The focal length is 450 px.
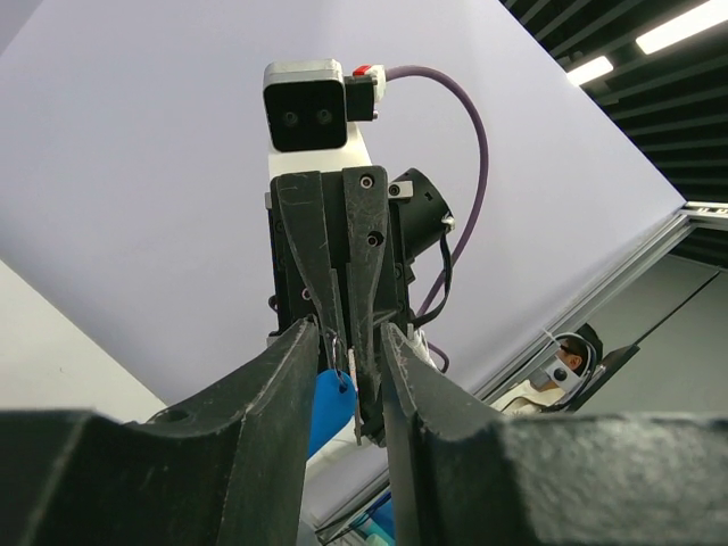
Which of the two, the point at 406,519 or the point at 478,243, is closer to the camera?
the point at 406,519

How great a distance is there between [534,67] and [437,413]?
2.688 ft

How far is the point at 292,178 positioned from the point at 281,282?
0.06 metres

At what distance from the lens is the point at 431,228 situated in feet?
1.04

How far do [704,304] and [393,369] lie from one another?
429.8 centimetres

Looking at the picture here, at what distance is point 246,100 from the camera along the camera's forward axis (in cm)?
77.4

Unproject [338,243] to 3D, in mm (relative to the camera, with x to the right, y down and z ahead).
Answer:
(-11, -17, 218)

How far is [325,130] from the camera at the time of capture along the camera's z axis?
0.796 feet

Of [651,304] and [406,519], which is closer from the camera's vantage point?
[406,519]

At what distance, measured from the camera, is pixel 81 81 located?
775mm

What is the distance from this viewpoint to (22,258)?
2.746ft

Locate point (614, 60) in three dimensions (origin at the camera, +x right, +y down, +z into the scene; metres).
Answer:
(1.534, -1.316, 2.677)

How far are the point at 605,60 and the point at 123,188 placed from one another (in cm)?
293.9

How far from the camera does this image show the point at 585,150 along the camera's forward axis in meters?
0.77

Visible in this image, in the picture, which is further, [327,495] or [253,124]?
[327,495]

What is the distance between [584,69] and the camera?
2.88 metres

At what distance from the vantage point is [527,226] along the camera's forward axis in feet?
2.60
